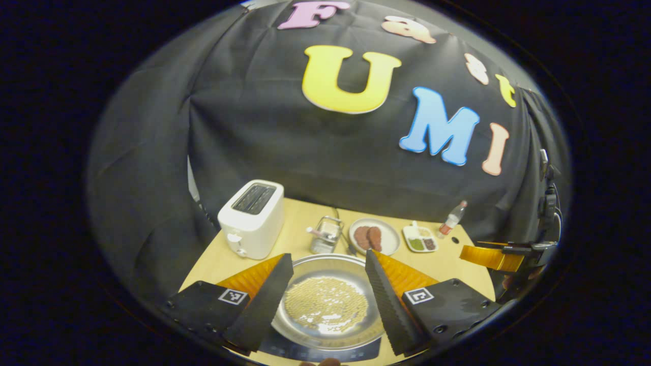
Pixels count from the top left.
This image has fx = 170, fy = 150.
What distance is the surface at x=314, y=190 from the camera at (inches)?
Depth: 27.9 inches.

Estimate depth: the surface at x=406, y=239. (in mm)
Close to 589 millimetres.

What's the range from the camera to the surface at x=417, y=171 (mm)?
Roughly 592 millimetres.

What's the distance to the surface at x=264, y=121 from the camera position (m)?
I'd estimate 0.553 metres.

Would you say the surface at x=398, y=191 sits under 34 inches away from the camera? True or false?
True.

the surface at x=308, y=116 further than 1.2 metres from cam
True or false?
False.

